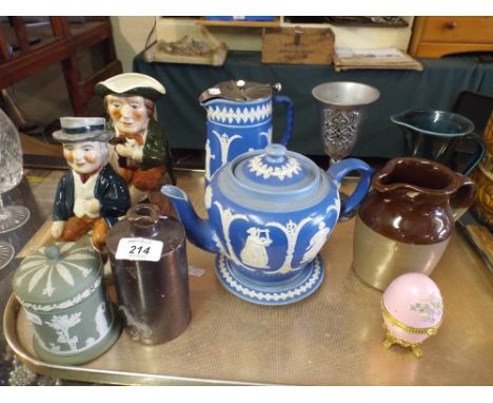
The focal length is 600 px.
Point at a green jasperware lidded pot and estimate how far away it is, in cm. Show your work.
Pixel: (66, 303)
Edges: (48, 246), (84, 362)
Size in pixels = sqrt((84 - 48)^2 + (362 - 246)^2) = 121 px
Actual size ≈ 11.7 cm
Distance = focal length * actual size / size in pixels = 600 * 11.7 / 121 = 58.0 cm
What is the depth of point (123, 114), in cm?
71.3
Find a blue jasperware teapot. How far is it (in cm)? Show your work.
Pixel: (271, 222)
Edges: (210, 251), (366, 165)
Size in pixels = sqrt((366 - 210)^2 + (251 - 165)^2) = 178 px
Actual size ≈ 18.4 cm
Distance = focal length * actual size / size in pixels = 600 * 18.4 / 178 = 62.0 cm
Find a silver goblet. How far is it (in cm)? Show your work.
Pixel: (342, 116)
Edges: (341, 217), (348, 81)
Size in pixels = sqrt((348 - 341)^2 + (217 - 81)^2) = 136 px
Actual size ≈ 17.7 cm
Distance = focal length * actual size / size in pixels = 600 * 17.7 / 136 = 78.1 cm
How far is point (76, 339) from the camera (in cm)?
59.9
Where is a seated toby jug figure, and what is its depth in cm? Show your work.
Pixel: (138, 136)
Edges: (123, 73), (161, 213)
Size in pixels = sqrt((161 - 123)^2 + (213 - 73)^2) = 145 px
Actual size ≈ 17.8 cm
Distance = focal length * actual size / size in pixels = 600 * 17.8 / 145 = 73.7 cm
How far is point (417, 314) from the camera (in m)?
0.59
